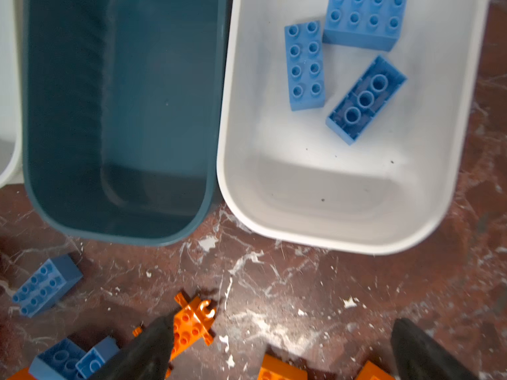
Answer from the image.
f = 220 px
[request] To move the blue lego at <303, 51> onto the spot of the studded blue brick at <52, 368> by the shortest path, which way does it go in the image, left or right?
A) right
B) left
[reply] B
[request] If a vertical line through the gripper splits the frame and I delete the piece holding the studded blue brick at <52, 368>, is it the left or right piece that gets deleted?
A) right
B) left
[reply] B
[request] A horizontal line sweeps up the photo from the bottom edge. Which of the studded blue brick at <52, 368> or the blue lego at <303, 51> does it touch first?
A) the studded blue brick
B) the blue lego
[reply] A
